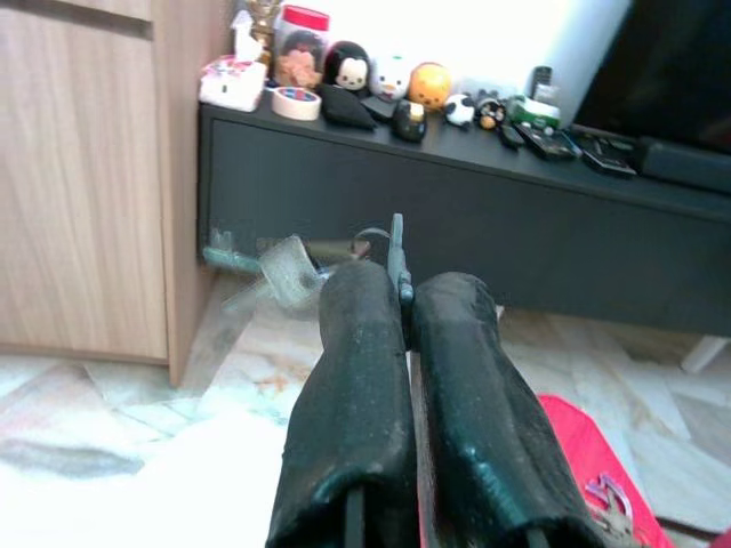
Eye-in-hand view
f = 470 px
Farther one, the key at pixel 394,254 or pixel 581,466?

Pixel 581,466, I'd say.

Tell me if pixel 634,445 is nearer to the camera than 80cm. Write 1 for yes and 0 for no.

0

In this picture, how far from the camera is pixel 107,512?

Depth: 77.1cm.

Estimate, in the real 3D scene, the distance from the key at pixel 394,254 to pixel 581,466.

Close to 51.7cm.

